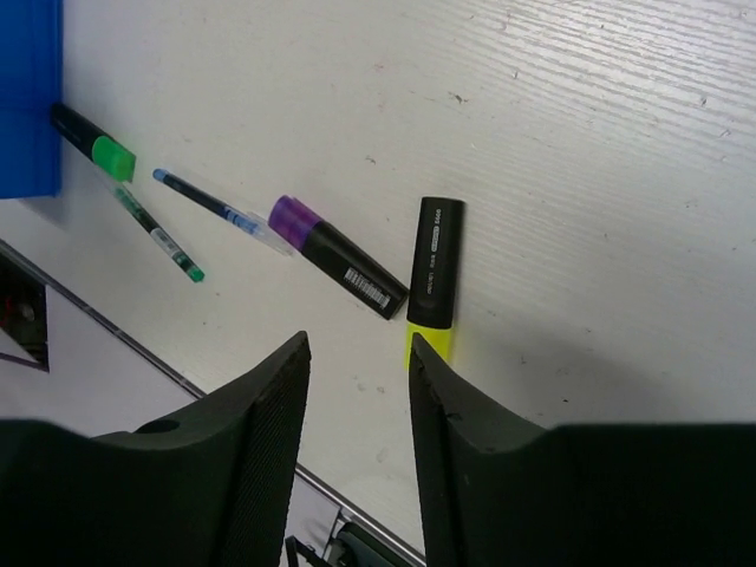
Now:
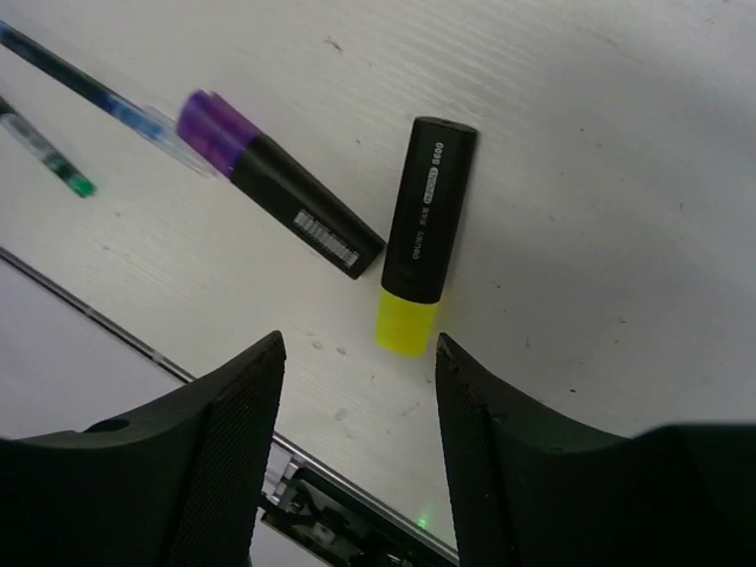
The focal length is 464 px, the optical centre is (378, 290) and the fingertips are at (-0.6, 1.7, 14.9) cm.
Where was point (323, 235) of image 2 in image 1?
[364, 285]
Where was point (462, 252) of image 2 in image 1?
[464, 289]
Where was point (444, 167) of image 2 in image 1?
[443, 225]
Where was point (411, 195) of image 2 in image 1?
[423, 248]
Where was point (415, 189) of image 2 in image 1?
[425, 243]
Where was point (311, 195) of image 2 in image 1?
[354, 256]
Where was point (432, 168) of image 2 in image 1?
[435, 226]
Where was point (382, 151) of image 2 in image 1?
[404, 224]
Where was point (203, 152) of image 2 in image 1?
[285, 236]
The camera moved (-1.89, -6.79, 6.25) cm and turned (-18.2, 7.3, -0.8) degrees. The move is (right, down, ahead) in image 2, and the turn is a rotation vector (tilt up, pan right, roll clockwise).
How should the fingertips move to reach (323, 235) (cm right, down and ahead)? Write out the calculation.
Match in image 1: (364, 285)
Lens distortion: small
Without the rotation = (364, 285) rotated by (18.2, -7.3, 0.8) degrees = (302, 130)
Shift in y = 130 - 235 = -105 px
Pixels from centre = 130 - 290 = -160 px
Depth = (focal length * move down - pixels from centre * move ahead) / shift = (464 * (-6.79) - (-160) * 6.25) / (-105) = (-3150.56 - (-1000)) / (-105) = -2150.56 / (-105) = 20.5 cm
Right of the camera = (x - centre x) * depth / focal length = (323 - 378) * 20.5 / 464 = -2.4 cm
Down from the camera = (y - centre y) * depth / focal length = (235 - 290) * 20.5 / 464 = -2.4 cm
From the fingertips = (right, down, depth) - fingertips = (-2.4, -2.4, 20.5) - (-0.6, 1.7, 14.9) = (-1.8, -4.1, 5.6) cm
Between the fingers? no
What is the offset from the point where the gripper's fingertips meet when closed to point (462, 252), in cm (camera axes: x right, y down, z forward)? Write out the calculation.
Match in image 1: (464, 289)
Lens distortion: small
Without the rotation = (464, 289) rotated by (18.2, -7.3, 0.8) degrees = (407, 138)
Shift in y = 138 - 252 = -114 px
Pixels from centre = 138 - 290 = -152 px
Depth = (focal length * move down - pixels from centre * move ahead) / shift = (464 * (-6.79) - (-152) * 6.25) / (-114) = (-3150.56 - (-950)) / (-114) = -2200.56 / (-114) = 19.3 cm
Right of the camera = (x - centre x) * depth / focal length = (462 - 378) * 19.3 / 464 = 3.5 cm
Down from the camera = (y - centre y) * depth / focal length = (252 - 290) * 19.3 / 464 = -1.6 cm
From the fingertips = (right, down, depth) - fingertips = (3.5, -1.6, 19.3) - (-0.6, 1.7, 14.9) = (4.1, -3.3, 4.4) cm
Between the fingers? no
